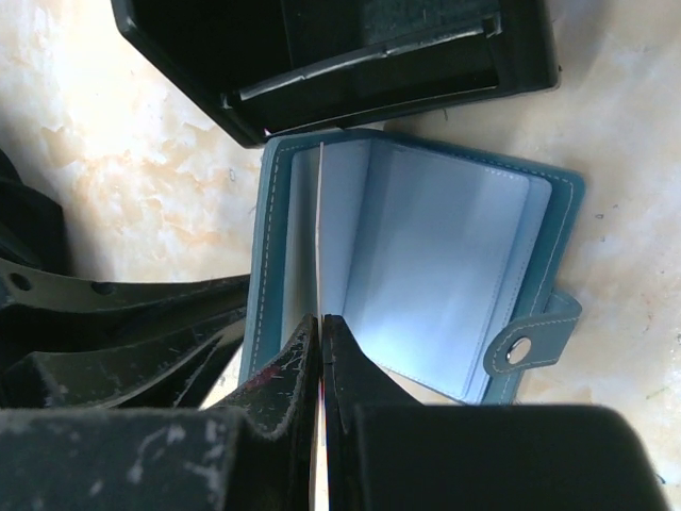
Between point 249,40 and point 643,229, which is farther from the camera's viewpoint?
point 249,40

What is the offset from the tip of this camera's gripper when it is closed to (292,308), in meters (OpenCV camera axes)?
(-0.011, -0.004, 0.006)

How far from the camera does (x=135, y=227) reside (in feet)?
0.964

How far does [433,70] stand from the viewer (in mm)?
136

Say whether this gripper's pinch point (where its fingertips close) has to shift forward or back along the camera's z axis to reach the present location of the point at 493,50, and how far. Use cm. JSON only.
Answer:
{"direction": "back", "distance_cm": 2.5}

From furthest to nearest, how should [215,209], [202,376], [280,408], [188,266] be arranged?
[188,266]
[215,209]
[202,376]
[280,408]

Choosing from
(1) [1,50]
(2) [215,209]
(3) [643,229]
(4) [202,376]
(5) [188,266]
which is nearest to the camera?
(3) [643,229]

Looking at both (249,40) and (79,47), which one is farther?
(79,47)

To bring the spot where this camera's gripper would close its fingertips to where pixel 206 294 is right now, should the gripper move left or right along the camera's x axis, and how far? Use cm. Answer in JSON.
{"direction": "left", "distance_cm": 5.5}

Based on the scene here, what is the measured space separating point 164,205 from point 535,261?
0.685 ft

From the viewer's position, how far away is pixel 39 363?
0.427 feet

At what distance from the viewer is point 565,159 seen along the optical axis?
6.23 inches

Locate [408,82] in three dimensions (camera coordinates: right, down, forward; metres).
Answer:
(0.021, -0.053, 0.143)

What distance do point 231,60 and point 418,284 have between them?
11.2 cm

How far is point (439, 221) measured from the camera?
6.96 inches

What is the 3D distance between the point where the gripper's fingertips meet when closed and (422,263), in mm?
54

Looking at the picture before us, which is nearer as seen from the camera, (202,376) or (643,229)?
(643,229)

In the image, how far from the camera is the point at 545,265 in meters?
0.165

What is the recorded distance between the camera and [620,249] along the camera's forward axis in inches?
6.14

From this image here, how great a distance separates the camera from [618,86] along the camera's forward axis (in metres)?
0.145

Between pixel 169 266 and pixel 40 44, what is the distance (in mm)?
174

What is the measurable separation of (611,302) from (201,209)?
0.203m

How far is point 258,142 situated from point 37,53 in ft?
0.749

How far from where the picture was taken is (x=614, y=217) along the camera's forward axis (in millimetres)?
155

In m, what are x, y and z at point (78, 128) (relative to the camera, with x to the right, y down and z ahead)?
(-0.173, -0.084, 0.301)

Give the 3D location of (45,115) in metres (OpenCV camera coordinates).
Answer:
(-0.207, -0.098, 0.318)

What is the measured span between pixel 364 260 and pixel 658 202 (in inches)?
4.11
